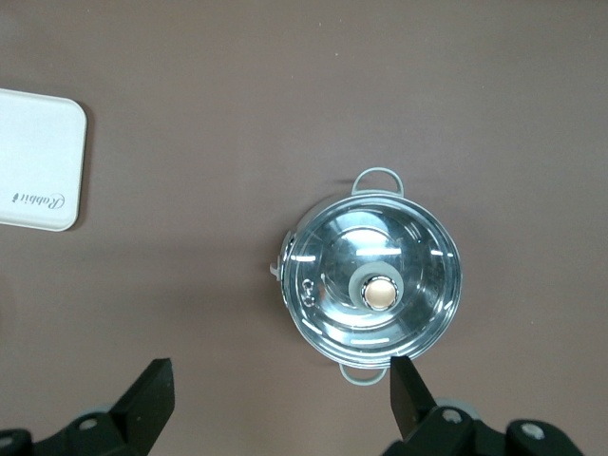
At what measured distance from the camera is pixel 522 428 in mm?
97

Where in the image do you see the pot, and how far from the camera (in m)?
(372, 290), 0.446 m

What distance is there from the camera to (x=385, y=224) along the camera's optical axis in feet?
1.879

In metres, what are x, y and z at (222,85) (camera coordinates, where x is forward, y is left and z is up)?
(0.603, 0.138, 0.236)

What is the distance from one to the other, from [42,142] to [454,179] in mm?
691

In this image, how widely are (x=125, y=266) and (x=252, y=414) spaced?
1.125 ft

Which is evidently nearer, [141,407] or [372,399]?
[141,407]

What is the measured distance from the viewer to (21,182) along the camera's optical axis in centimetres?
61.3

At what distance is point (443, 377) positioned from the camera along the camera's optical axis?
64.5 centimetres

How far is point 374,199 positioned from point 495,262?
0.285 meters

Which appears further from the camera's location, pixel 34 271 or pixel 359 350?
pixel 34 271

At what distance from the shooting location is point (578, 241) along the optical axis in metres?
0.623

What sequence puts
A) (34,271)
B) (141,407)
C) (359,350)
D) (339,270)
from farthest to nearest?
(34,271) > (339,270) > (359,350) > (141,407)

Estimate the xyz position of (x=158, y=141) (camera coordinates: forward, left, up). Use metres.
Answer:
(0.611, 0.247, 0.148)

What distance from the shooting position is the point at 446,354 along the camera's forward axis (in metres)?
0.642

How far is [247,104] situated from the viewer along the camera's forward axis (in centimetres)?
60.5

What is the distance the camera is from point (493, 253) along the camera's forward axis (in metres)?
0.626

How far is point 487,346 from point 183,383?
1.770 feet
